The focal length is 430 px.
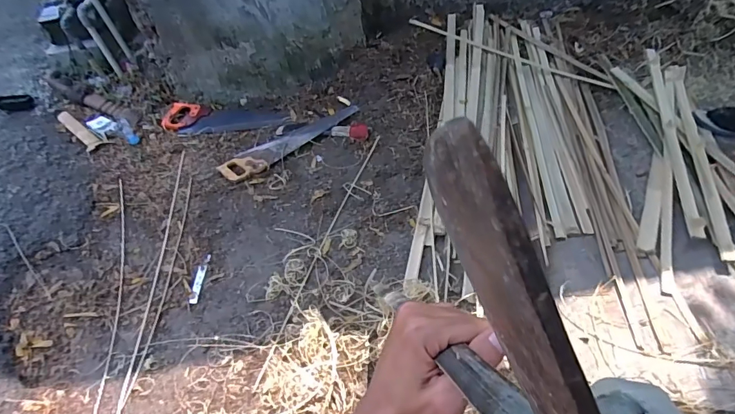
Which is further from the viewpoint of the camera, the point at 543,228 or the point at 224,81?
the point at 224,81

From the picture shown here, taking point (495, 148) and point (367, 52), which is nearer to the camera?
point (495, 148)

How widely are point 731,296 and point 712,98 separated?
2.989 ft

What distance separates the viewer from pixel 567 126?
1.43 meters

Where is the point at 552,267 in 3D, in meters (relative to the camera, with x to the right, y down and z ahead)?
(0.483, 0.158, 1.109)

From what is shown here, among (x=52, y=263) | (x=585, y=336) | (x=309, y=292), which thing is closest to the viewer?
(x=585, y=336)

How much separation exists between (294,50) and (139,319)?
103.9 cm

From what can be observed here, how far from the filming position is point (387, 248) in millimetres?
1220

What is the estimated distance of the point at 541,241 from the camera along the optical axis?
1128 millimetres

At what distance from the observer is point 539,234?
44.70 inches

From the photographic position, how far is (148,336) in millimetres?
1101

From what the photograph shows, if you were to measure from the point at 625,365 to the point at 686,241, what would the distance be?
405 mm

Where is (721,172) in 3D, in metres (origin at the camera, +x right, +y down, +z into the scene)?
(1.031, -0.101, 1.223)

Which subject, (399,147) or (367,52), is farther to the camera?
(367,52)

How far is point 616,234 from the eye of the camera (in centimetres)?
114.5

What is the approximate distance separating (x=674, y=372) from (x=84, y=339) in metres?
1.37

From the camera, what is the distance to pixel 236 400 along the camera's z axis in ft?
3.15

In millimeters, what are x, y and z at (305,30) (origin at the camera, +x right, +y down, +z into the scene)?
(-221, -632, 1542)

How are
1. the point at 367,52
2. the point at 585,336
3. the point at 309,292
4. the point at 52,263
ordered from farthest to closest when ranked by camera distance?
the point at 367,52
the point at 52,263
the point at 309,292
the point at 585,336

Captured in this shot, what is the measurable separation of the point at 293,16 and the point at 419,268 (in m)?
0.99

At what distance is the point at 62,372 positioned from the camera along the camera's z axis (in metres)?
1.05

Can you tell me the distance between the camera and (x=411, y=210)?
1.30m

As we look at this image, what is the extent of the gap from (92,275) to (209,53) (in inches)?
33.24
